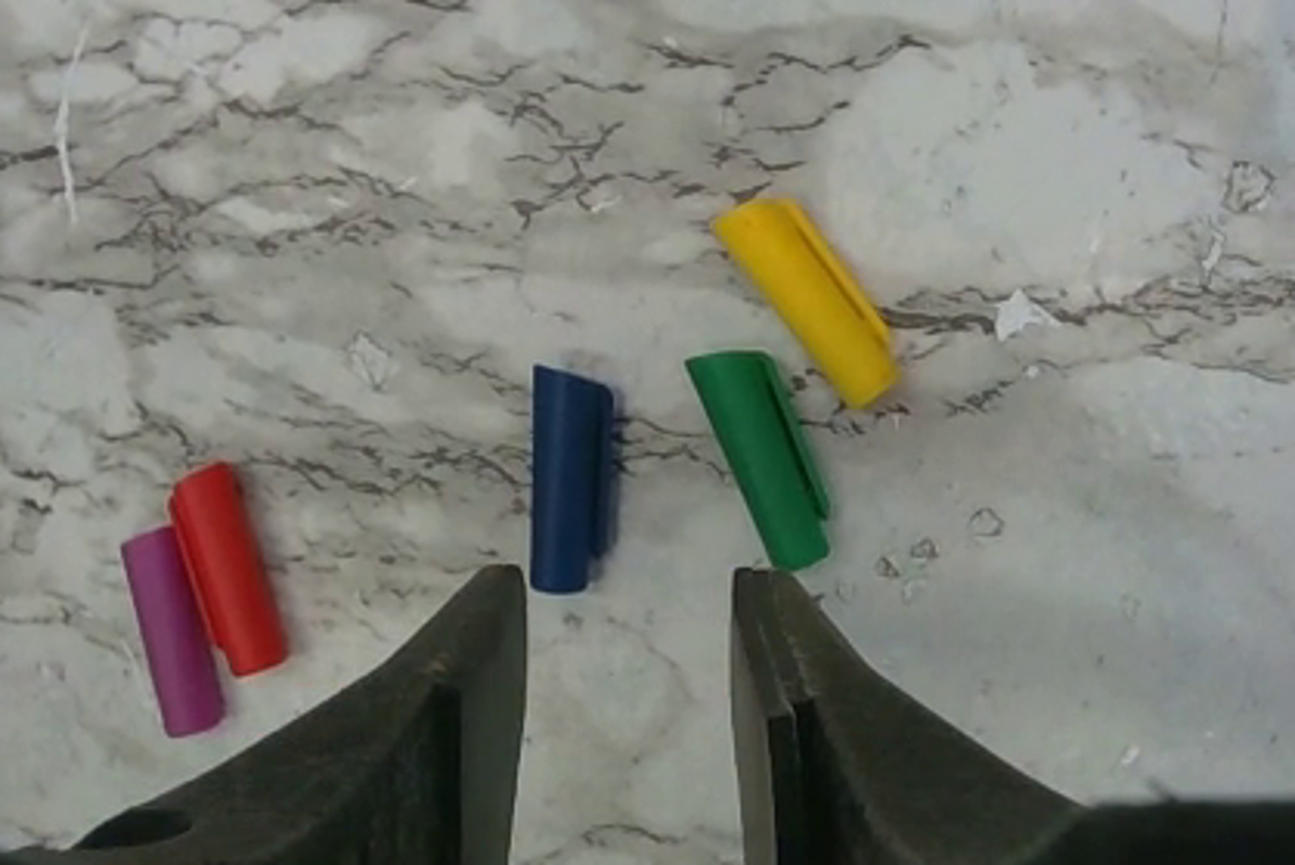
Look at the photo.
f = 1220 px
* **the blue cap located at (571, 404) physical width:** 0.015m.
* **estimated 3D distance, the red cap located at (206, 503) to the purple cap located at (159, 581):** 0.019m.
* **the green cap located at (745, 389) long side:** 0.040m.
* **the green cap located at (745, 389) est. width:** 0.015m.
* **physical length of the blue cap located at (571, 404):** 0.039m.
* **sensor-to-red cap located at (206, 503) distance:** 0.237m.
